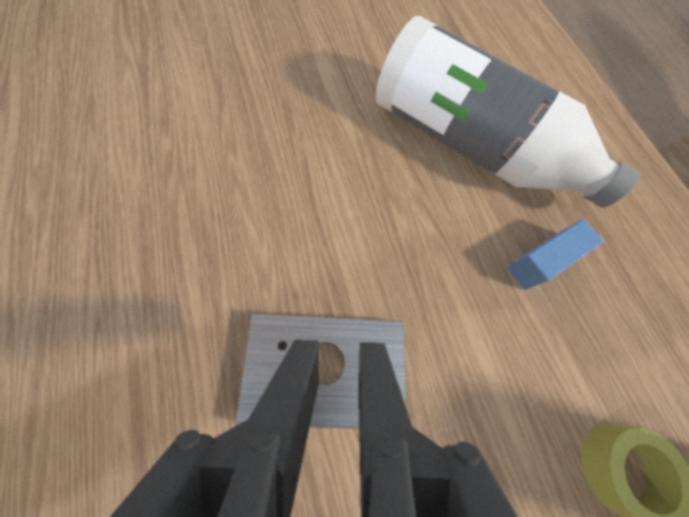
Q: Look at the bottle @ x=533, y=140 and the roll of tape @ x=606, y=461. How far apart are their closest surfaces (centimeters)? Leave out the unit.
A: 14.1
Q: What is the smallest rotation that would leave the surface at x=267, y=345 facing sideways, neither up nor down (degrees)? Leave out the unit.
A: 90
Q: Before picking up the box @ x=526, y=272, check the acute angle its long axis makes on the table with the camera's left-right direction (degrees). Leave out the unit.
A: 31
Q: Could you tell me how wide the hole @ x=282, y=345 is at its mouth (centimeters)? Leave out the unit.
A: 0.6
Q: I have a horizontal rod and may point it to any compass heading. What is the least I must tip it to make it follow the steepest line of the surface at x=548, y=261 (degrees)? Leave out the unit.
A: 0
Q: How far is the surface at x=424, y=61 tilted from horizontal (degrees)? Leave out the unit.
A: 37
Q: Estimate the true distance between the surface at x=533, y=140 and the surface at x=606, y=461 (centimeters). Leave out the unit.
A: 19.3
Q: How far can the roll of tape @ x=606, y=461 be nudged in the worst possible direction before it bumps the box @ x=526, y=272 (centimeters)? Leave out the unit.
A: 9.0
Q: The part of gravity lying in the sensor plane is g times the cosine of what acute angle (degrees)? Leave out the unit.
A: 68
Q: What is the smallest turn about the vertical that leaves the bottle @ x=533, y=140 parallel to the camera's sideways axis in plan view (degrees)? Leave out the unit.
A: 35
